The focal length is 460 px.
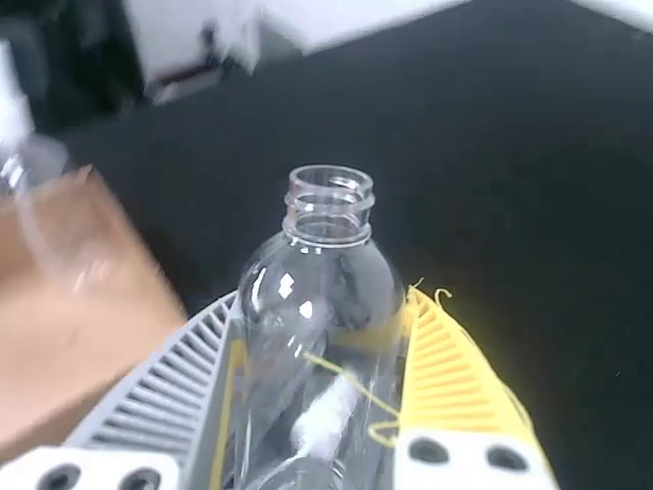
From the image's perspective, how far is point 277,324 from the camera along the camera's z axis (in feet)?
0.370

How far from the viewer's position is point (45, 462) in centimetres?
7.1

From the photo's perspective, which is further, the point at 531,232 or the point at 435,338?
the point at 531,232

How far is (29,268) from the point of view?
34.4cm

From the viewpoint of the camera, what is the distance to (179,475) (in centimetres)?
7.1

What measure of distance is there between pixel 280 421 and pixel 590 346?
24.7 cm

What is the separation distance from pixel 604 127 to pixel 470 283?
0.811 ft

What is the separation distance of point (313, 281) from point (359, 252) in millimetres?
13

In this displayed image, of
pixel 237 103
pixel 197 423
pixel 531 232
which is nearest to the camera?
pixel 197 423

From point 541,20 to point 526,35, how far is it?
55mm

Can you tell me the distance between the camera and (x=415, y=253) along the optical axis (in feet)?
1.122

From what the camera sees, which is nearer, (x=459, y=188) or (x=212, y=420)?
(x=212, y=420)

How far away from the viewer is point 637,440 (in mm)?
246

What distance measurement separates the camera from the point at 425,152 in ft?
1.404

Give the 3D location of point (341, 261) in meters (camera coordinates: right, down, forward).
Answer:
(0.007, 0.006, 0.113)

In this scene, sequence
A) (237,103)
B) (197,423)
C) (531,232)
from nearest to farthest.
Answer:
1. (197,423)
2. (531,232)
3. (237,103)

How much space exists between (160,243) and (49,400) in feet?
0.437

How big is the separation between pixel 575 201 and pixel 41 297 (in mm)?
411

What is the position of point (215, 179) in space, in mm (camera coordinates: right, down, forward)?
(-89, -54, 417)

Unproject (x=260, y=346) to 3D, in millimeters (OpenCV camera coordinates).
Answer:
(-13, 26, 114)

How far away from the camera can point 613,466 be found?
0.237 metres

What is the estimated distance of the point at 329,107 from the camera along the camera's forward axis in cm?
49.2

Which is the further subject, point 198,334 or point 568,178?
point 568,178
